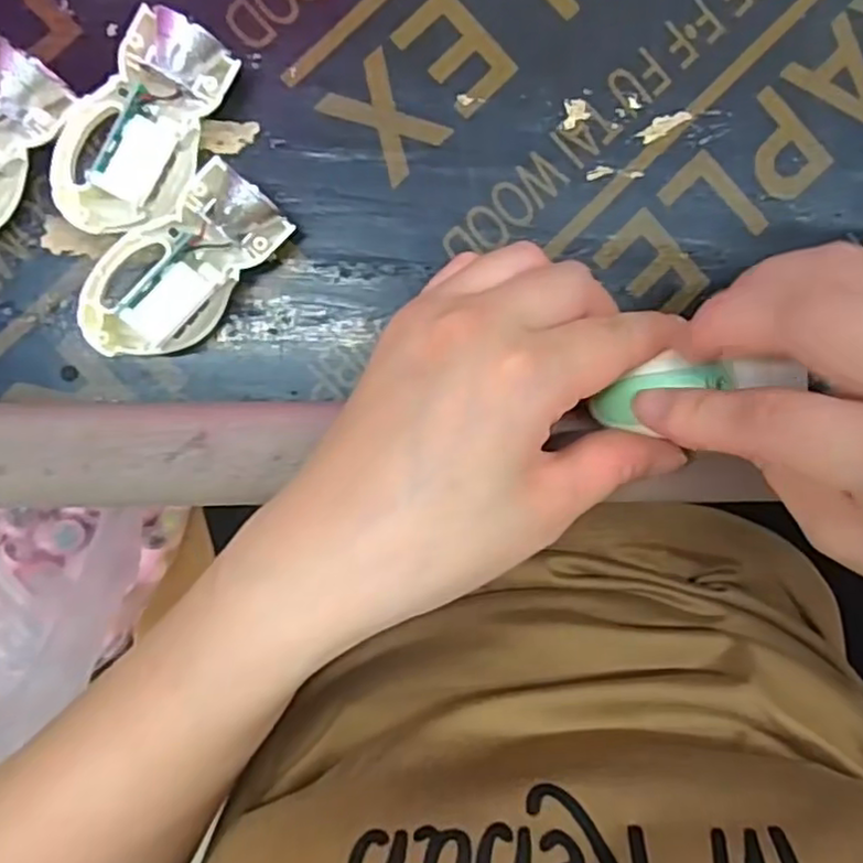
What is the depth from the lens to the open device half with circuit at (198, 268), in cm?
21.9
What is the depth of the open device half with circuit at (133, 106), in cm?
21.6
